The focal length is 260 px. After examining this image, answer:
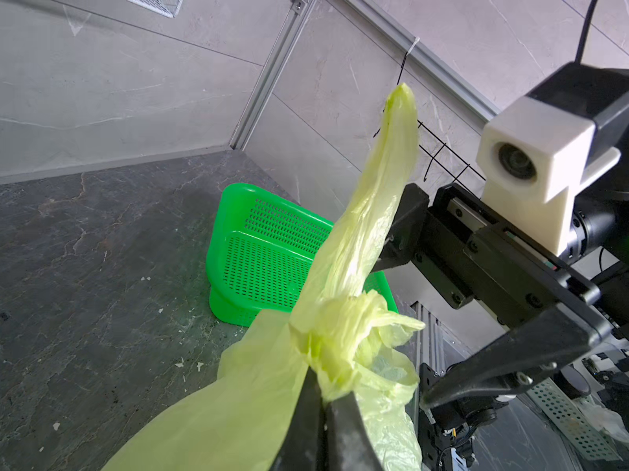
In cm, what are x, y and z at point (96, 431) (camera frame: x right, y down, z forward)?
(-21.2, 17.9, 27.4)

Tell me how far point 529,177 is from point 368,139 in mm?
627

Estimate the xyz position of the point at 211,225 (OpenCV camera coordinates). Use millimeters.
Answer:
(-205, -21, 540)

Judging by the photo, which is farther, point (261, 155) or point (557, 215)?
point (261, 155)

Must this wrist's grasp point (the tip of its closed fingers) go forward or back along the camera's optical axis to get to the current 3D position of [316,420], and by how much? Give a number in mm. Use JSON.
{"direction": "back", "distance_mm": 30}

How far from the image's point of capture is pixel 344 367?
0.272ft

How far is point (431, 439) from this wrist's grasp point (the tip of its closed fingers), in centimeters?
52.1

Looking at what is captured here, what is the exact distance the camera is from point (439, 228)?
0.609 feet

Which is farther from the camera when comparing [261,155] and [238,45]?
[261,155]

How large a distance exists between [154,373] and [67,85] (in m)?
0.38

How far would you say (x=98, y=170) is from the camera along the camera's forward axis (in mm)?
470

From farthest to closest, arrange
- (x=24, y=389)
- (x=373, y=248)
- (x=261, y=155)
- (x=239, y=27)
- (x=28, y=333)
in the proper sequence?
(x=261, y=155)
(x=239, y=27)
(x=28, y=333)
(x=24, y=389)
(x=373, y=248)

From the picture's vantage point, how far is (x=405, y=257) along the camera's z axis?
0.21m

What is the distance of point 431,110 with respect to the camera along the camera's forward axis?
0.62 m

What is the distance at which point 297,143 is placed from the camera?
774mm

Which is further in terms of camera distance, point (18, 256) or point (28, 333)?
point (18, 256)

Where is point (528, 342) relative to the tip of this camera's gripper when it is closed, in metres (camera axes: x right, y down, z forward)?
(0.094, -0.001, 0.021)

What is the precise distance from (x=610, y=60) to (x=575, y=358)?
27.85 inches

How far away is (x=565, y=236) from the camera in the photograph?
0.464ft

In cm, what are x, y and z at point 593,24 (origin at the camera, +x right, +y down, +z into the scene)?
(54.4, -38.5, 47.3)

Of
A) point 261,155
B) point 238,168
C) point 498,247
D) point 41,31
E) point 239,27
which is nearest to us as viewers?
point 498,247

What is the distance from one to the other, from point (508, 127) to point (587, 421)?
109.8 centimetres

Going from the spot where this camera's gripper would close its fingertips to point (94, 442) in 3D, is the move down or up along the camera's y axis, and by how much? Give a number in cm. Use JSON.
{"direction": "down", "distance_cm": 13.8}

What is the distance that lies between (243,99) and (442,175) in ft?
1.85

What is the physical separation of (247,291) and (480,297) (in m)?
0.38

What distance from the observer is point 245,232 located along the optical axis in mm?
565

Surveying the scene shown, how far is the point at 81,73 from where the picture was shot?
1.245ft
